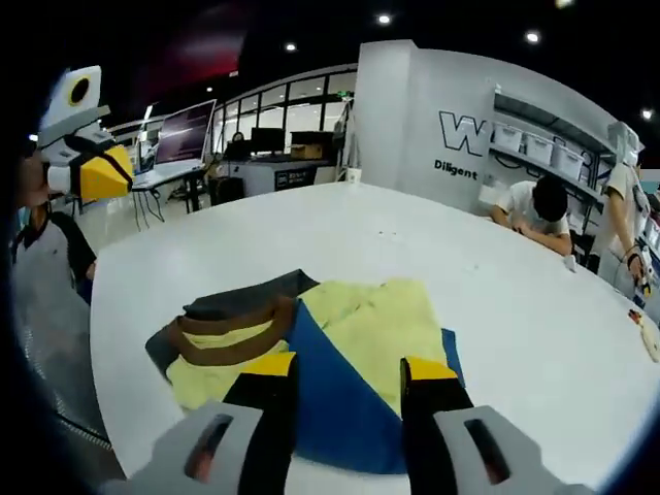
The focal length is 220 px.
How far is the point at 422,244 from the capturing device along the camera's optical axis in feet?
1.590

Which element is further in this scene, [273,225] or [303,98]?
[303,98]

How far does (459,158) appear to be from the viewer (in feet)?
7.045

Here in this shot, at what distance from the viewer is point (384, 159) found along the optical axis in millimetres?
2444

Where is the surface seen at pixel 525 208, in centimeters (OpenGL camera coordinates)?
(93.9, 25.0, -80.2)

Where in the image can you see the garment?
(340, 351)

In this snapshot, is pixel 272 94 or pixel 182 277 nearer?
pixel 182 277

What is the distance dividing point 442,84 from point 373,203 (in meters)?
2.489

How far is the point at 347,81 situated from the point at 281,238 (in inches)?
152.39

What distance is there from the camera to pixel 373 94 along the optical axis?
2137 millimetres

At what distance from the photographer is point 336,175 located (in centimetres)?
264.0

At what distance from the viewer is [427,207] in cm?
82.6

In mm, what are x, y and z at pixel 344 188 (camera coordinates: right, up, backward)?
(15, 323, -980)

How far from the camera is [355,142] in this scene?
2443mm

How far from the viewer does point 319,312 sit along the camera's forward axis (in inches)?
10.29

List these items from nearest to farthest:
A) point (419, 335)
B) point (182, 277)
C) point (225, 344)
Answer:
point (225, 344) → point (419, 335) → point (182, 277)

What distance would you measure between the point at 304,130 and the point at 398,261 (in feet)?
13.601

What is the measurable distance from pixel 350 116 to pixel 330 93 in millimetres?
1498
